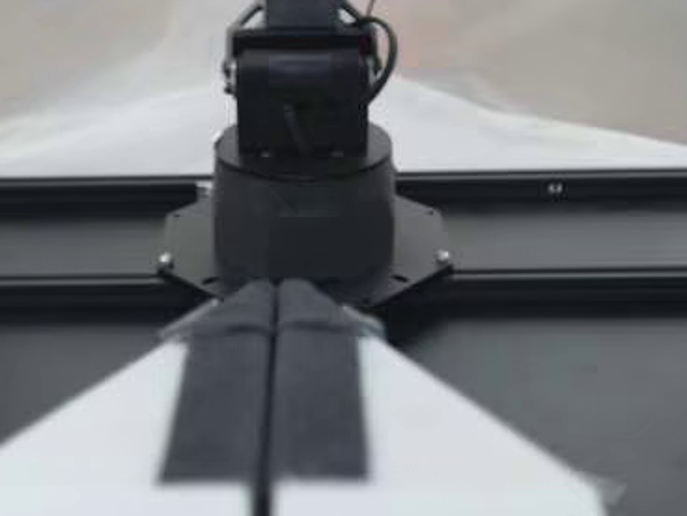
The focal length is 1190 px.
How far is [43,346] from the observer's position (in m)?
0.787

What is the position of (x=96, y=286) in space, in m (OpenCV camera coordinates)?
(-0.175, 0.020, 0.834)

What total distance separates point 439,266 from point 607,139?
0.373m

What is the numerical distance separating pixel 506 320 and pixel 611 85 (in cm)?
40.7

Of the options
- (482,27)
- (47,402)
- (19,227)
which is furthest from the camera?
(482,27)

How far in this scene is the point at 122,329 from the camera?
2.645ft

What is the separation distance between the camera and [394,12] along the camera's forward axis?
1.224 meters

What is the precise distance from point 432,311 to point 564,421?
0.509ft

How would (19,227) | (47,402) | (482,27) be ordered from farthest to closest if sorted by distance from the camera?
(482,27), (19,227), (47,402)

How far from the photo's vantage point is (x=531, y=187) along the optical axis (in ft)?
3.321

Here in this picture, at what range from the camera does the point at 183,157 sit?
42.90 inches

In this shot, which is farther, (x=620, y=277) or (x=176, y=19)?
(x=176, y=19)

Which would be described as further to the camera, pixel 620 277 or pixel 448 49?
pixel 448 49

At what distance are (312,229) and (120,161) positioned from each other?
347mm

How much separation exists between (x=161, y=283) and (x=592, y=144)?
0.477 m

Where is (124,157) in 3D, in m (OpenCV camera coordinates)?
(-0.201, -0.092, 1.088)

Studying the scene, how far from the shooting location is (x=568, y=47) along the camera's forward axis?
1.149 metres

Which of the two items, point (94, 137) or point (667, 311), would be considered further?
point (94, 137)

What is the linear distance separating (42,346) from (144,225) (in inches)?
8.12

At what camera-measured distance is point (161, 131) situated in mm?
1118

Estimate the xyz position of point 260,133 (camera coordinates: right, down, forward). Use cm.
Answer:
(-5.6, -8.3, 79.8)

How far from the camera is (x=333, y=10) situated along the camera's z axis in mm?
762

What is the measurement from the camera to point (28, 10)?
1.063 meters
